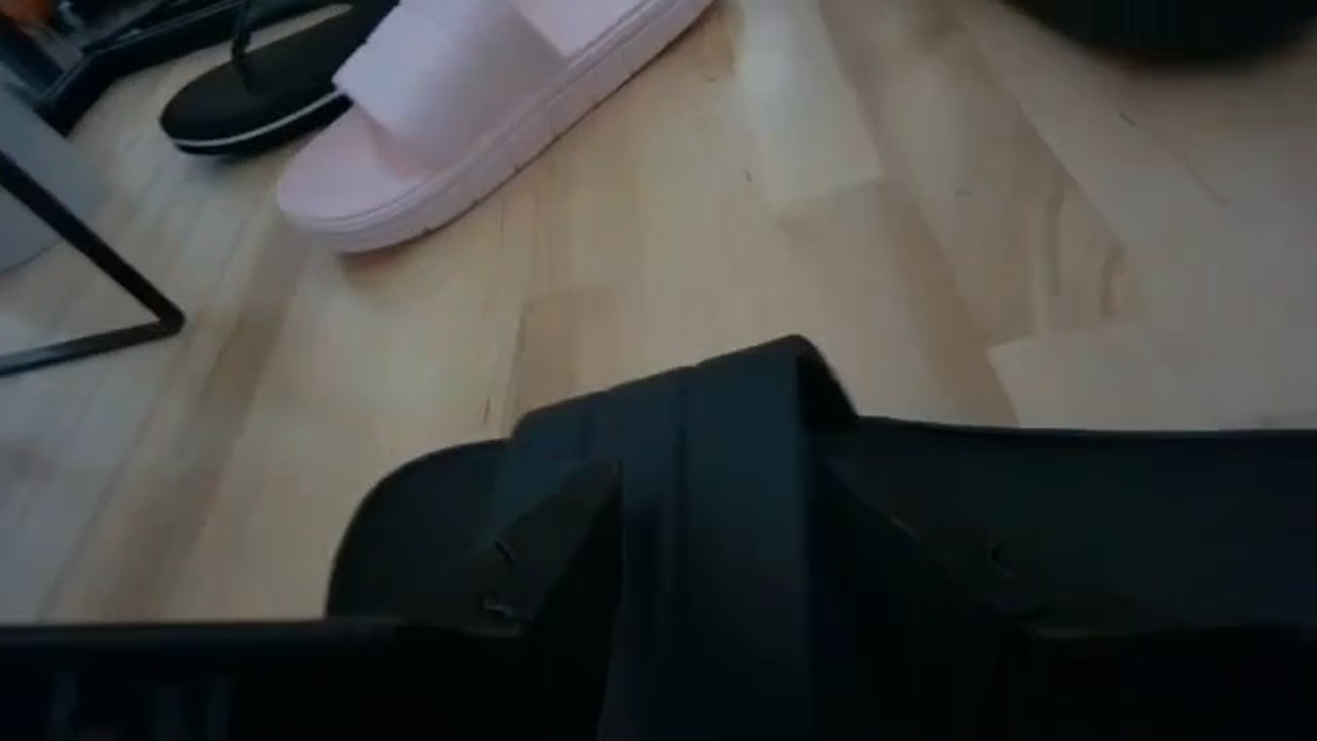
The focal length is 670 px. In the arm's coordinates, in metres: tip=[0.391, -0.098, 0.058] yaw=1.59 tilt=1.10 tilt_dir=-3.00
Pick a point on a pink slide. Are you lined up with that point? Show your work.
Pink slide: at (474, 79)
Going straight down, the gripper lands at: (725, 494)
Gap right in the image ≈ -0.091 m
Gap up in the image ≈ 0.213 m
Image right, in the arm's axes = (cos(yaw), sin(yaw)) = (cos(1.59), sin(1.59)) = (-0.019, 1.000)
Image up, in the arm's axes = (-sin(yaw), cos(yaw)) = (-1.000, -0.019)
Move = gap right × image right + gap up × image up = -0.091 × (-0.019, 1.000) + 0.213 × (-1.000, -0.019) = (-0.211, -0.095) m
Target = tip + move = (0.391, -0.098) + (-0.211, -0.095) = (0.180, -0.193) m
Length of the move = √((-0.211)² + (-0.095)²) = 0.231 m
Lined up (within 0.02 m)? 0.231 ≥ 0.02, so no
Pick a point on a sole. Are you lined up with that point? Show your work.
Sole: at (501, 157)
Going straight down, the gripper lands at: (725, 494)
Gap right in the image ≈ -0.092 m
Gap up in the image ≈ 0.204 m
Image right, in the arm's axes = (cos(yaw), sin(yaw)) = (cos(1.59), sin(1.59)) = (-0.019, 1.000)
Image up, in the arm's axes = (-sin(yaw), cos(yaw)) = (-1.000, -0.019)
Move = gap right × image right + gap up × image up = -0.092 × (-0.019, 1.000) + 0.204 × (-1.000, -0.019) = (-0.202, -0.096) m
Target = tip + move = (0.391, -0.098) + (-0.202, -0.096) = (0.189, -0.194) m
Length of the move = √((-0.202)² + (-0.096)²) = 0.224 m
Lined up (within 0.02 m)? 0.224 ≥ 0.02, so no
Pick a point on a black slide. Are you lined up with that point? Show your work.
Black slide: at (262, 99)
Going straight down, the gripper lands at: (725, 494)
Gap right in the image ≈ -0.250 m
Gap up in the image ≈ 0.309 m
Image right, in the arm's axes = (cos(yaw), sin(yaw)) = (cos(1.59), sin(1.59)) = (-0.019, 1.000)
Image up, in the arm's axes = (-sin(yaw), cos(yaw)) = (-1.000, -0.019)
Move = gap right × image right + gap up × image up = -0.250 × (-0.019, 1.000) + 0.309 × (-1.000, -0.019) = (-0.304, -0.256) m
Target = tip + move = (0.391, -0.098) + (-0.304, -0.256) = (0.087, -0.354) m
Length of the move = √((-0.304)² + (-0.256)²) = 0.397 m
Lined up (within 0.02 m)? 0.397 ≥ 0.02, so no
